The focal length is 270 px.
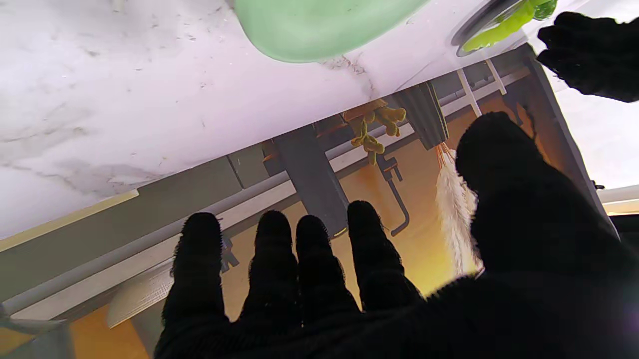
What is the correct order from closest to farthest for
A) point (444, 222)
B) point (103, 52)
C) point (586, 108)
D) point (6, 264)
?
point (103, 52) < point (6, 264) < point (444, 222) < point (586, 108)

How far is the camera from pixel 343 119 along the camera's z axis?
0.560 m

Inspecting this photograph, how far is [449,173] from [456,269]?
0.227 m

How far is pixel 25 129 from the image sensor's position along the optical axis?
173mm

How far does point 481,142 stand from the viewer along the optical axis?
7.8 centimetres

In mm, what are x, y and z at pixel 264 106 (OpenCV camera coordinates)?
(-69, -87, 329)

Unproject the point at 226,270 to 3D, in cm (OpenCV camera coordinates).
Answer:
(-15.0, 14.7, 43.2)

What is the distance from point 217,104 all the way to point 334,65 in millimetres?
135

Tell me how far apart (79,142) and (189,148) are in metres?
0.129

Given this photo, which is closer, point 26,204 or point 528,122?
point 26,204

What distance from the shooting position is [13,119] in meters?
0.161

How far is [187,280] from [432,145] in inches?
25.39

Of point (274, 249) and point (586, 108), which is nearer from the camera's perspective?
point (274, 249)

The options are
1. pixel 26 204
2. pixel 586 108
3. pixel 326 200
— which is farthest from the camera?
pixel 586 108

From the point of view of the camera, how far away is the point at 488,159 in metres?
0.073

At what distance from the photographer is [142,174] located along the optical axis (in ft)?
1.122

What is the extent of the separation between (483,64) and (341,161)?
58.7 cm

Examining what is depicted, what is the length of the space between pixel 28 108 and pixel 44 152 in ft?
0.206

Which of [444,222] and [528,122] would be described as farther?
[528,122]

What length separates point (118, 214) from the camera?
1.262ft

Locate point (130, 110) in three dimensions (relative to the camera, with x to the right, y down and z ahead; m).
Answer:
(-0.148, -0.053, 0.210)

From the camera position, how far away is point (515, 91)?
33.33 inches

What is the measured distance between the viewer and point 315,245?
134mm
